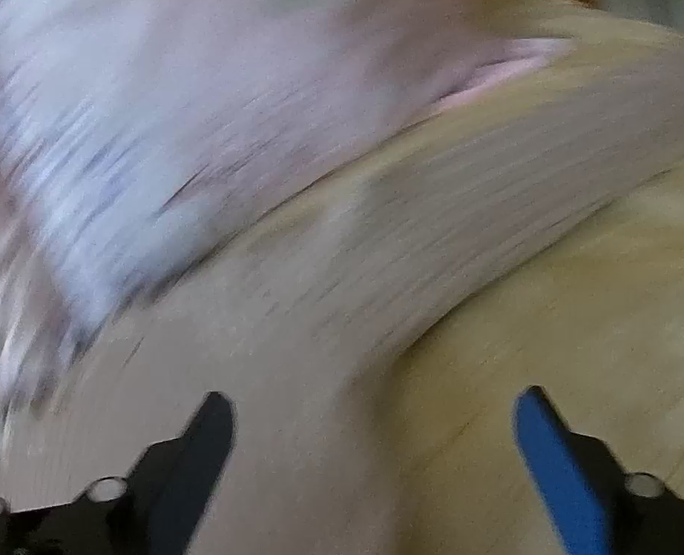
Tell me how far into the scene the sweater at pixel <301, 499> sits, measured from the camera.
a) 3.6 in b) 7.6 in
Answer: b) 7.6 in
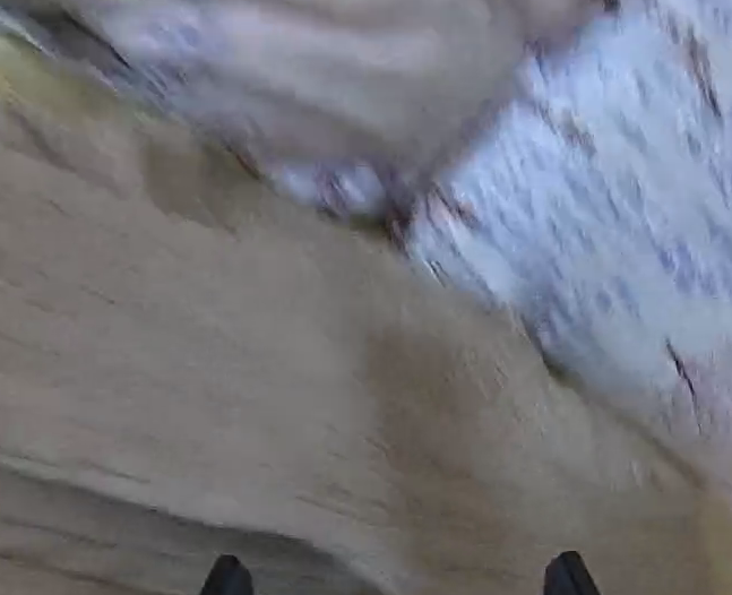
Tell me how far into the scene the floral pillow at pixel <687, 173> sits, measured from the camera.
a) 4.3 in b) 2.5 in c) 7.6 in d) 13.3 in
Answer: d) 13.3 in
